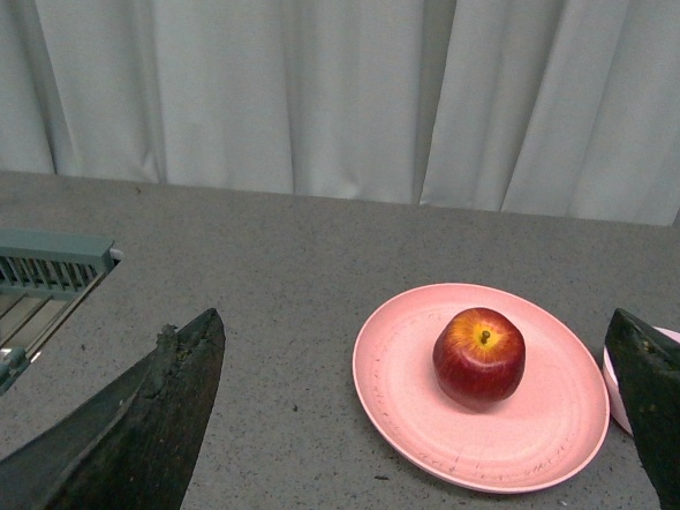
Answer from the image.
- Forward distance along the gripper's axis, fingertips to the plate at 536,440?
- 0.172 m
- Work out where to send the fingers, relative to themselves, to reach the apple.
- right: 0.083 m, down: 0.200 m and forward: 0.205 m
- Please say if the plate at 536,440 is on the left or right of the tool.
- right
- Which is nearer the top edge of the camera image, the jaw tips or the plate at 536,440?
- the jaw tips
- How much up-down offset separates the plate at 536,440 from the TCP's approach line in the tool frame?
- down: 0.274 m
